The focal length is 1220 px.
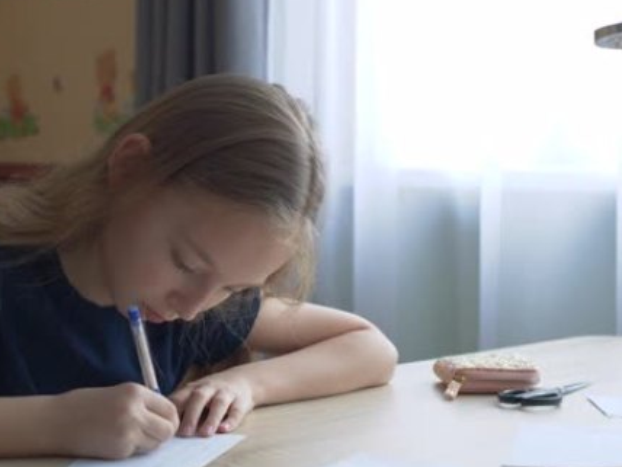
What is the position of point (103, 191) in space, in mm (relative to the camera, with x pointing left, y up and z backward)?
(220, 45, -1282)

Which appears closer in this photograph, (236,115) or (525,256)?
(236,115)

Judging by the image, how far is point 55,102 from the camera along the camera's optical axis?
3431 millimetres

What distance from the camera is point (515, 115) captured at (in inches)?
81.8

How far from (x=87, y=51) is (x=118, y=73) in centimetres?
16

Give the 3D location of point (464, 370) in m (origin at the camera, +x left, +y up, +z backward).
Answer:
(-0.17, -0.15, -1.33)

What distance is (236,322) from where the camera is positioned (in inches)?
59.1

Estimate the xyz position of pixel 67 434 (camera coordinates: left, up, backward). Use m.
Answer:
(0.20, -0.17, -1.01)

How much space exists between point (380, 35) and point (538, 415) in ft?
4.00

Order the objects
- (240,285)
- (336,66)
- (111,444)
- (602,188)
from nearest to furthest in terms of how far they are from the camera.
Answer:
(111,444)
(240,285)
(602,188)
(336,66)

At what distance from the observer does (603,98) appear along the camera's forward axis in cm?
196

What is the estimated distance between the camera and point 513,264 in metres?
2.12

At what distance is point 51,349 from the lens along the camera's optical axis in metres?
1.34

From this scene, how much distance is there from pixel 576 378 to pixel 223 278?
1.54ft

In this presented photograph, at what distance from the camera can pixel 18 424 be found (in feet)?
3.34

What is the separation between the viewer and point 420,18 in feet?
7.32

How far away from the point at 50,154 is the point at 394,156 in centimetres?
149

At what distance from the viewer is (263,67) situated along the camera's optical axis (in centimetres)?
254

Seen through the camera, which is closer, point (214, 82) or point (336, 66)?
point (214, 82)

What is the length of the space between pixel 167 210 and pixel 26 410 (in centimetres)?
27

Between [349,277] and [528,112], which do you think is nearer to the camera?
[528,112]

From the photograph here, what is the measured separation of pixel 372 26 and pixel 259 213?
120cm

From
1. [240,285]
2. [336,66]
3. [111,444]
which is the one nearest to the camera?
[111,444]
